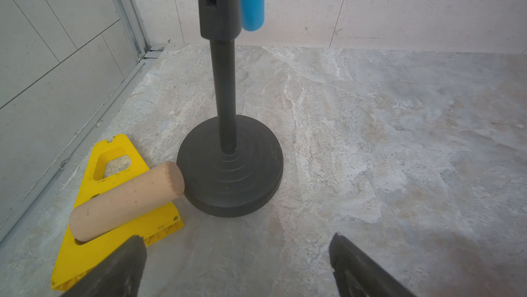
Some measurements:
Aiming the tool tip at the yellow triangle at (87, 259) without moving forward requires 11.0 cm left and 5.5 cm down.
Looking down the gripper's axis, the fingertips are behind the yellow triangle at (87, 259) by 2.6 cm.
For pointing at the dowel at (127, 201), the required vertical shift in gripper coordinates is down.
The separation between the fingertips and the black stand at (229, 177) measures 8.3 cm.
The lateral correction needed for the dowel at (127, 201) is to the left.
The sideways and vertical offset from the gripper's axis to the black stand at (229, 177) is 0.7 cm left and 2.8 cm down.
